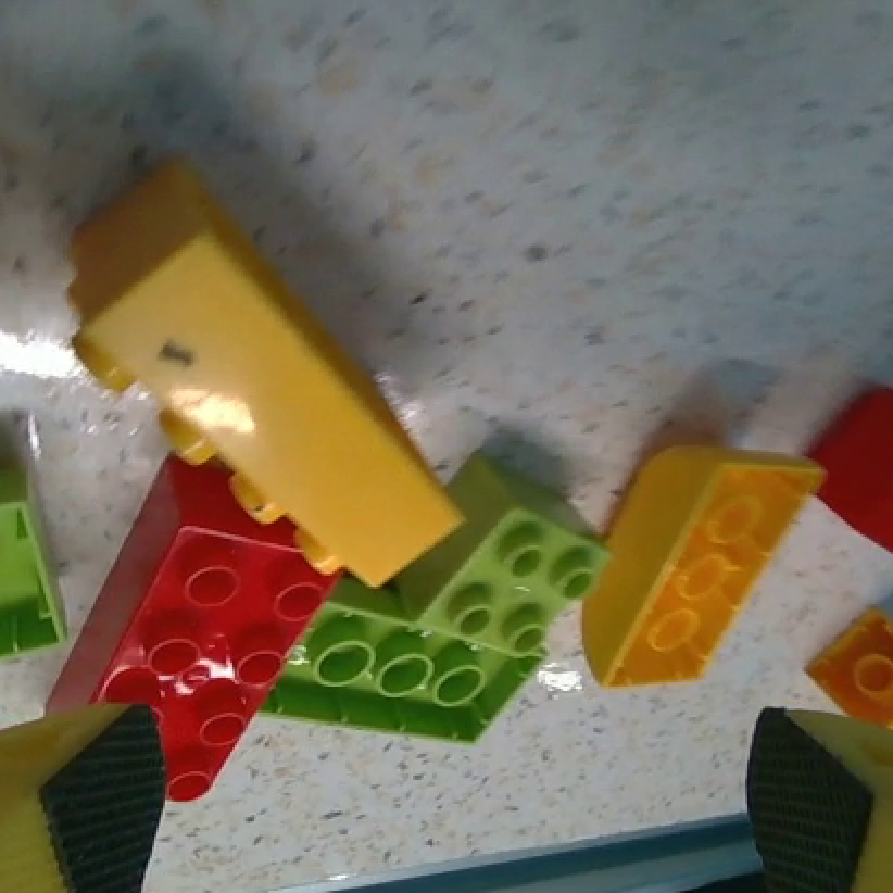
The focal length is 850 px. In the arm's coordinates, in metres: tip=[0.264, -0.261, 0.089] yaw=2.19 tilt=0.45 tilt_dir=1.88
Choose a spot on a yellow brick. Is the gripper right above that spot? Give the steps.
Yellow brick: at (272, 405)
Where the gripper would land: (333, 513)
Gap right in the picture ~ -0.006 m
Gap up in the picture ~ 0.020 m
Picture right, in the arm's axes = (cos(yaw), sin(yaw)) = (cos(2.19), sin(2.19)) = (-0.580, 0.814)
Picture up, in the arm's axes = (-sin(yaw), cos(yaw)) = (-0.814, -0.580)
Move = gap right * picture right + gap up * picture up = -0.006 * (-0.580, 0.814) + 0.020 * (-0.814, -0.580) = (-0.013, -0.016) m
Target = tip + move = (0.264, -0.261) + (-0.013, -0.016) = (0.251, -0.277) m
Length of the move = sqrt((-0.013)**2 + (-0.016)**2) = 0.021 m
Lined up (within 0.02 m)? 0.021 >= 0.02, so no
